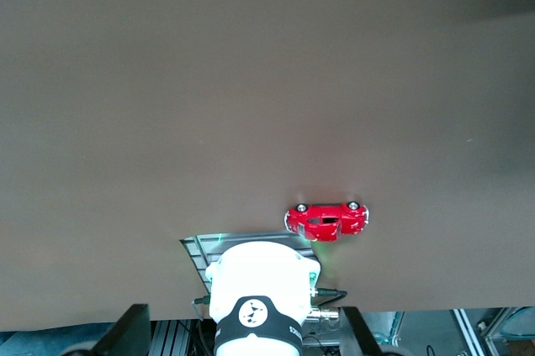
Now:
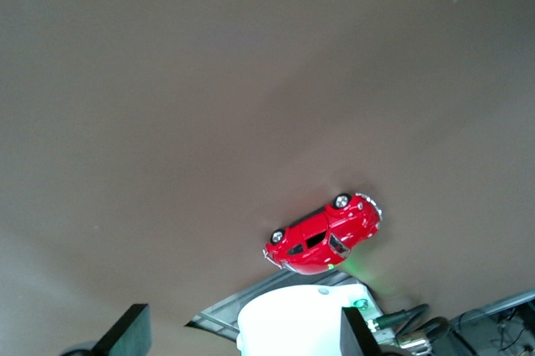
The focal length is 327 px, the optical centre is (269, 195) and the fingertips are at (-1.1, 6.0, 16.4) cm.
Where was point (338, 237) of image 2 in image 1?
[342, 225]
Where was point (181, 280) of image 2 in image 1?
[210, 206]
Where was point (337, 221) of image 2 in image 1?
[347, 215]
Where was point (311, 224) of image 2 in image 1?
[329, 210]
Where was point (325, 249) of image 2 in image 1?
[331, 229]
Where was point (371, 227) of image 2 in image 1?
[358, 229]
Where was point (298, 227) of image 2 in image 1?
[319, 208]
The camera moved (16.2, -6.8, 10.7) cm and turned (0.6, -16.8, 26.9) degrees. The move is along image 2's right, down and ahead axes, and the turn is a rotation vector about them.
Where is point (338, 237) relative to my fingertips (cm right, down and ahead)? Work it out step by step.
Match in image 1: (342, 225)
Lens distortion: small
With the camera's turn undone = (342, 225) rotated by (-0.6, 16.8, -26.9) degrees = (457, 167)
Shift in x = 457 - 338 = 119 px
Pixels from centre = 457 - 269 = 188 px
Depth = (focal length * move right - pixels from centre * move ahead) / shift = (327 * 16.2 - 188 * 10.7) / 119 = (5297.4 - 2011.6) / 119 = 3285.8 / 119 = 27.6 cm
Right of the camera = (x - centre x) * depth / focal length = (338 - 269) * 27.6 / 327 = 5.8 cm
Down from the camera = (y - centre y) * depth / focal length = (237 - 195) * 27.6 / 327 = 3.5 cm
Offset = (right, down, depth) - fingertips = (5.8, 3.5, 27.6) - (-1.1, 6.0, 16.4) = (6.9, -2.5, 11.2) cm
Between the fingers? no
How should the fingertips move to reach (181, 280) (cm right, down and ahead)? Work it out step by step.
Match in image 1: (210, 206)
Lens distortion: small
With the camera's turn undone = (210, 206) rotated by (-0.6, 16.8, -26.9) degrees = (315, 212)
Shift in x = 315 - 181 = 134 px
Pixels from centre = 315 - 269 = 46 px
Depth = (focal length * move right - pixels from centre * move ahead) / shift = (327 * 16.2 - 46 * 10.7) / 134 = (5297.4 - 492.2) / 134 = 4805.2 / 134 = 35.9 cm
Right of the camera ~ -9.8 cm
Down from the camera ~ 9.5 cm
Offset = (right, down, depth) - fingertips = (-9.8, 9.5, 35.9) - (-1.1, 6.0, 16.4) = (-8.7, 3.5, 19.5) cm
Between the fingers? no
